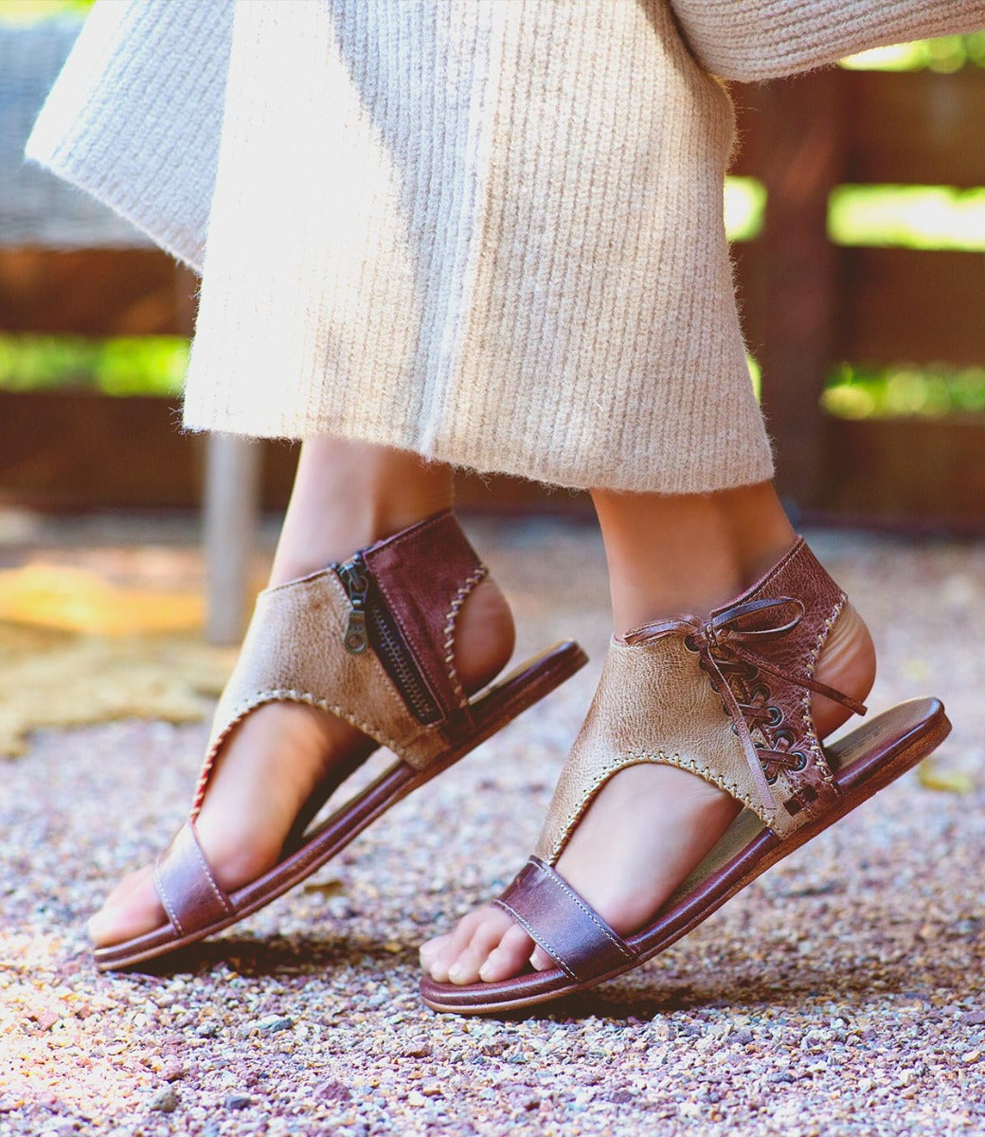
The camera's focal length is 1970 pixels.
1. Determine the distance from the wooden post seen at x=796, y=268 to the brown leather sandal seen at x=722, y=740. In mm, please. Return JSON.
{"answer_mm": 1371}
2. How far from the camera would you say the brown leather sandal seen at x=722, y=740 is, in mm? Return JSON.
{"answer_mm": 864}
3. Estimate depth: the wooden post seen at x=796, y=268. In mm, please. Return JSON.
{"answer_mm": 2154}
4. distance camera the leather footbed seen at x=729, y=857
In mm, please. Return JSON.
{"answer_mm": 859}
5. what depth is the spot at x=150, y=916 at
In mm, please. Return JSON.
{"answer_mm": 897}
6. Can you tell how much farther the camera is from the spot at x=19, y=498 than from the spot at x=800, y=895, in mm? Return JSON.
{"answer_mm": 1217}
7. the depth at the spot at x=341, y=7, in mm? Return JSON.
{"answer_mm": 802}
